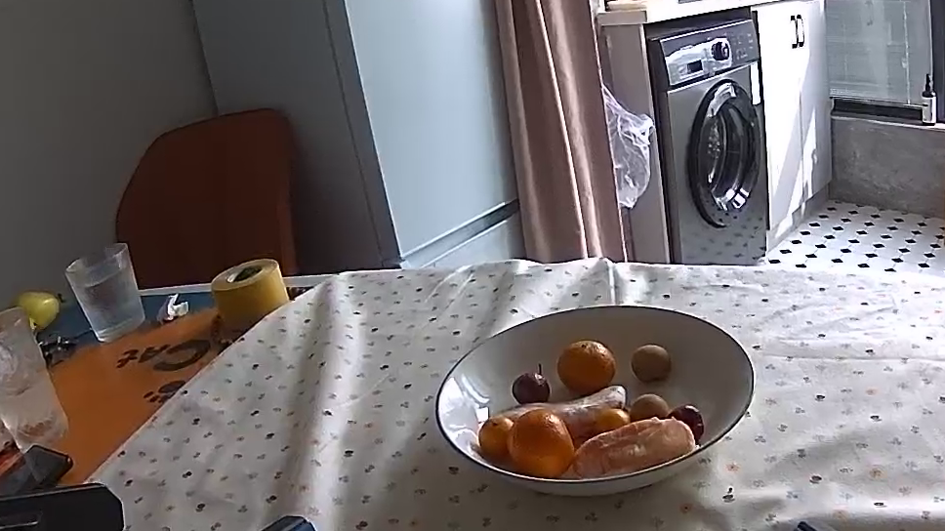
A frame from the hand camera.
nearest pick (the peeled citrus near (541, 447), the white bowl) ... The peeled citrus
the peeled citrus near (541, 447) grasp width ... 1.5 in
measured depth of the yellow tape roll ... 27.8 in
